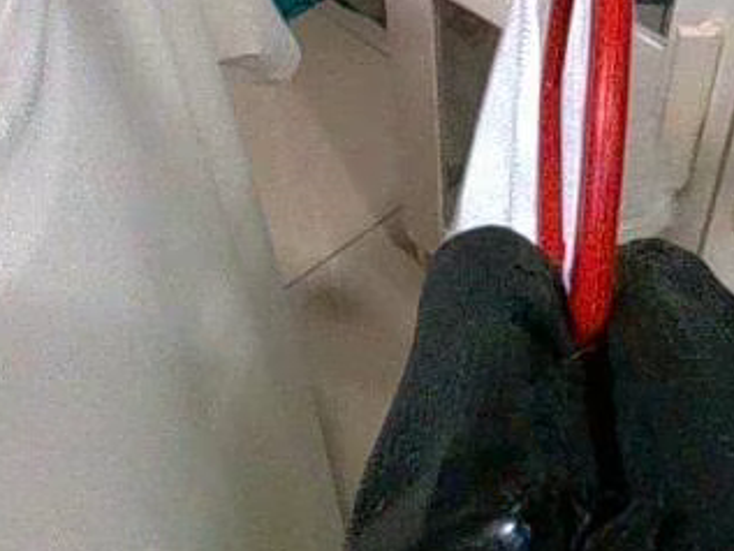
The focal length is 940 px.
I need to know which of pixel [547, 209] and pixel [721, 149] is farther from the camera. Pixel [721, 149]
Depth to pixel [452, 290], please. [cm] Approximately 8.1cm
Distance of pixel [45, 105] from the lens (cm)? Approximately 30.8cm
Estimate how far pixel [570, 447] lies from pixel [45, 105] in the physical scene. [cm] Approximately 27.5cm
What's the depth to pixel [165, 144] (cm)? Approximately 39.0cm
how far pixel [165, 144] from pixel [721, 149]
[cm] Approximately 41.3cm
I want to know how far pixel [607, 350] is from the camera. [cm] Approximately 7.9cm
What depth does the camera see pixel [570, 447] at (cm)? Approximately 6.6cm
